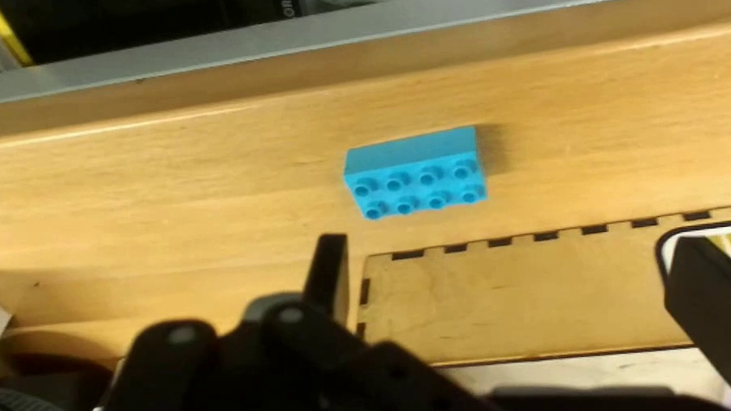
Operator: Tell me the distance from the camera to the brick seen at x=415, y=173. No need to be exact. Reply in plain English.
Robot: Around 29 centimeters.
Operator: i need the depth for the spot at x=379, y=136
No need to be exact. Reply in plain English.
Robot: The spot at x=379, y=136 sits about 30 centimeters away.
Operator: The desk seen at x=151, y=194 is how far from the brick seen at x=415, y=173? No need to be exact. Reply in plain English.
Robot: It comes to 16 centimeters.
